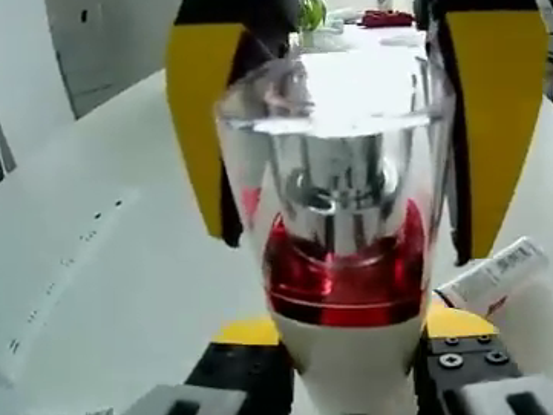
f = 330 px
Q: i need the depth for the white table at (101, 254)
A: It's 0.309 m away.
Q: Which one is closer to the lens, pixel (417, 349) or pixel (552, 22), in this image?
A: Going with pixel (417, 349).
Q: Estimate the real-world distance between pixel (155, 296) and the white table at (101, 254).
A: About 0.106 m, straight-line.
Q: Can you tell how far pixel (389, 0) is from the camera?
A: Around 1.122 m.
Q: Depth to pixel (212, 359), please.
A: 0.085 m from the camera.
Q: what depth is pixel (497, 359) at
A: 0.062 m.
